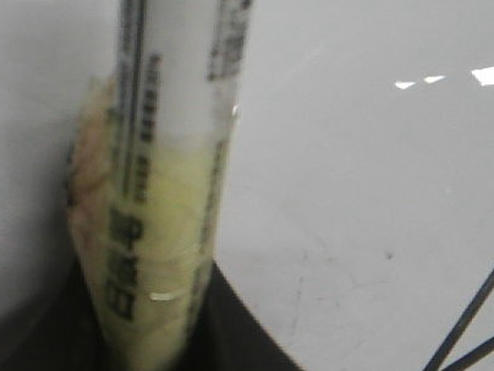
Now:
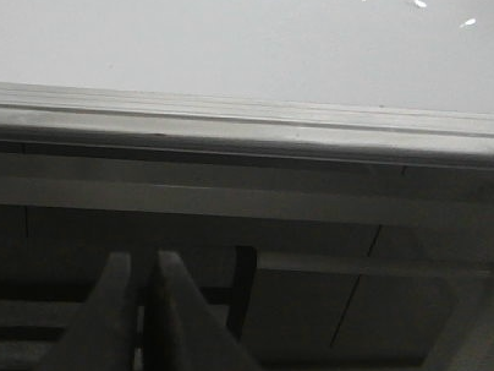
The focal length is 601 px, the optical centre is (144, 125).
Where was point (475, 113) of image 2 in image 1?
out of view
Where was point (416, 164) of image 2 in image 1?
out of view
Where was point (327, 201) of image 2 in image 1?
out of view
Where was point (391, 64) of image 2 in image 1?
out of view
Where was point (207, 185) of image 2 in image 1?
out of view
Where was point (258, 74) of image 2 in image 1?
out of view
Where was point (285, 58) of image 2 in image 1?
out of view
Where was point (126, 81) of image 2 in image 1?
out of view
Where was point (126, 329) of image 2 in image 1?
on the gripper
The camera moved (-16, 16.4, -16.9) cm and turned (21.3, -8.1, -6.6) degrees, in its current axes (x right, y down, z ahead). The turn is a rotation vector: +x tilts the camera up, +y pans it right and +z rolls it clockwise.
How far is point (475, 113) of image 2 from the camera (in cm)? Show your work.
In image 1: out of view, so can't triangulate
Estimated depth ≈ 25.1 cm
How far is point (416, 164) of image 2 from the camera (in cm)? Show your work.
In image 1: out of view, so can't triangulate
Estimated depth ≈ 24.5 cm
